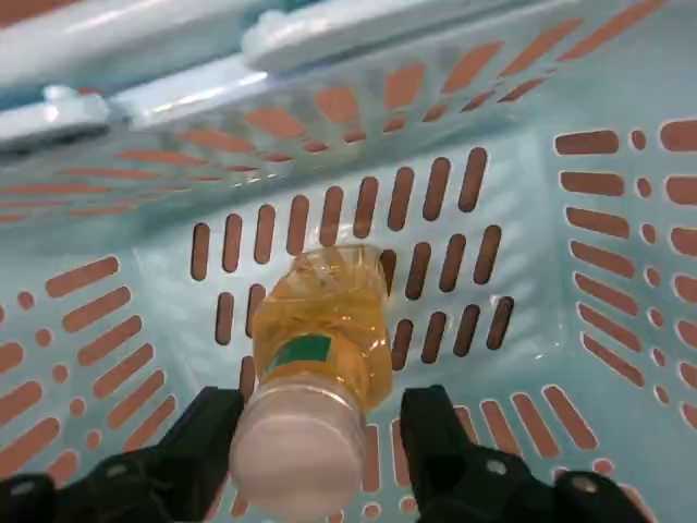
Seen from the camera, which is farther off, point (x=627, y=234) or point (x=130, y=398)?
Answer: point (x=130, y=398)
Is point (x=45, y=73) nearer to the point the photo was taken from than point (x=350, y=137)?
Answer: yep
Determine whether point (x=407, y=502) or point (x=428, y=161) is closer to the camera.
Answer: point (x=407, y=502)
